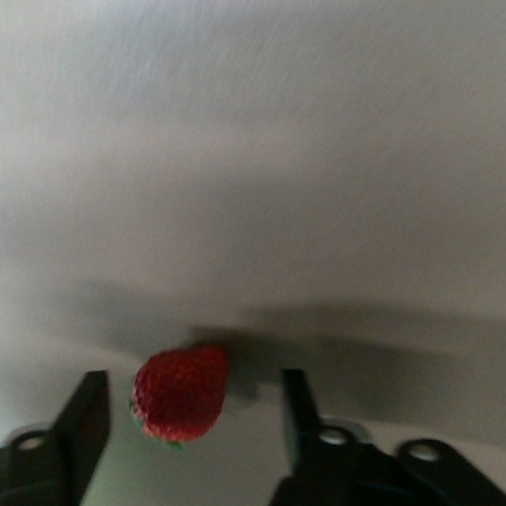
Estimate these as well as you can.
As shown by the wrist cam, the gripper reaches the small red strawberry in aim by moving up.
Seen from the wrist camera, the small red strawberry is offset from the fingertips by 0.3 centimeters left.
